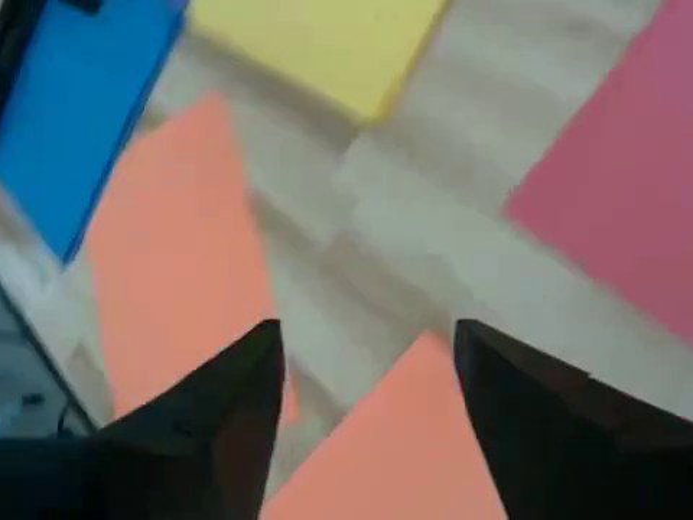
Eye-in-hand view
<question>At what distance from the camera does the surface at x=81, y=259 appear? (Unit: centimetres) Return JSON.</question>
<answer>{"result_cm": 51.6}</answer>
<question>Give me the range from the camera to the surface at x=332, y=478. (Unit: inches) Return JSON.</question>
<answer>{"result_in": 13.8}</answer>
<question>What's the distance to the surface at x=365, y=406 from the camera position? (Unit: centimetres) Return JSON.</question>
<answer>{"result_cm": 34.1}</answer>
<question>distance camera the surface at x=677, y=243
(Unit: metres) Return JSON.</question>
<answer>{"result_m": 0.260}</answer>
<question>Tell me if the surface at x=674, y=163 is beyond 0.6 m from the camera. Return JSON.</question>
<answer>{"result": false}</answer>
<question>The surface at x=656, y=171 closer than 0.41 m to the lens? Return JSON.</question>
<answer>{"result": true}</answer>
